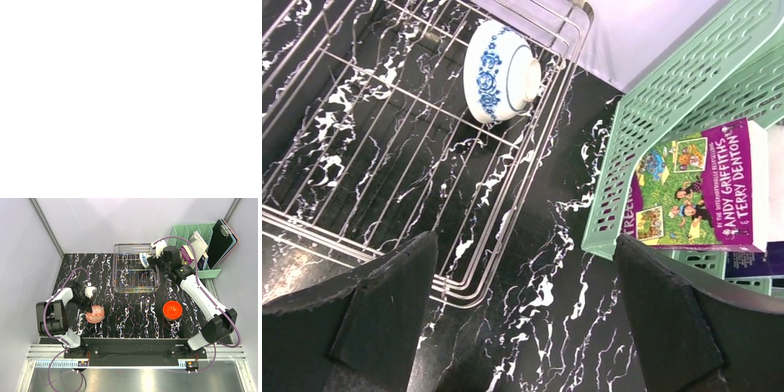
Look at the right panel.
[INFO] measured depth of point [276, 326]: 6 cm.
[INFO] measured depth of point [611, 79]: 53 cm.
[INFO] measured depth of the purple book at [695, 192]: 35 cm.
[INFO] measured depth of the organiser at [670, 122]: 36 cm.
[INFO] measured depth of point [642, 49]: 46 cm.
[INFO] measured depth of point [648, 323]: 11 cm.
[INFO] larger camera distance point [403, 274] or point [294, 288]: Point [294, 288].
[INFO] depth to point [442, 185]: 42 cm.
